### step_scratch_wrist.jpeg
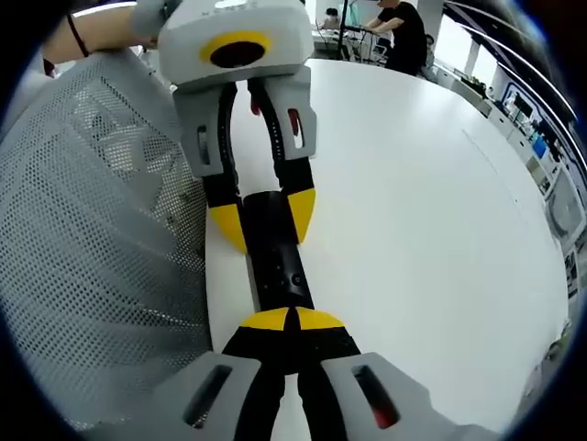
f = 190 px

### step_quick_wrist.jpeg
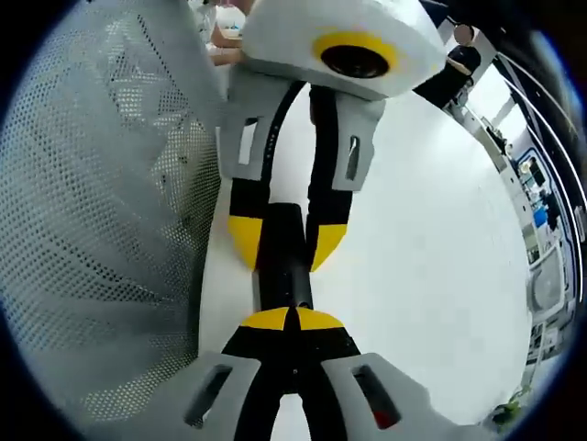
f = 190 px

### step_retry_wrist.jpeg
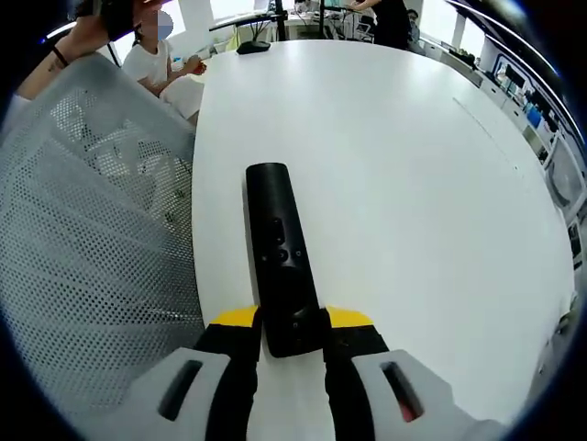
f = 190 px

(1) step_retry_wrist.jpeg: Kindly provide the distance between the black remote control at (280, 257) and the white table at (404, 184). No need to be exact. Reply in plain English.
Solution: That's roughly 14 cm.
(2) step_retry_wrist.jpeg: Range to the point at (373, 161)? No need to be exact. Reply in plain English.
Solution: 18 cm.
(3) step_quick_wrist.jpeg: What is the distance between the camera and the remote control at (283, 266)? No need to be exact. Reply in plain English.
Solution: 14 cm or so.
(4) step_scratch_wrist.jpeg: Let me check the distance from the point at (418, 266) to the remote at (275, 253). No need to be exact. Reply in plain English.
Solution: That's roughly 14 cm.
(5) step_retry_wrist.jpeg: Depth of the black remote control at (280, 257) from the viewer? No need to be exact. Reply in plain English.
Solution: Around 13 cm.
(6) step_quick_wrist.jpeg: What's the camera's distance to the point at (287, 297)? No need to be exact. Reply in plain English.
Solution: Maybe 13 cm.
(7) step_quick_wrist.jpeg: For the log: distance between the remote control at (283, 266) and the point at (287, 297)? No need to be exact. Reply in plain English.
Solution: 2 cm or so.
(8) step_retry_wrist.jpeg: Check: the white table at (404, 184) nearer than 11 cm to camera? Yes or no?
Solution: no
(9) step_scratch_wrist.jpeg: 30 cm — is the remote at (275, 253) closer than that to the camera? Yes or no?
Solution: yes
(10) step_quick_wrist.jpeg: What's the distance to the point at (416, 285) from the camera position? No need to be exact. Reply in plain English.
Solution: Maybe 16 cm.
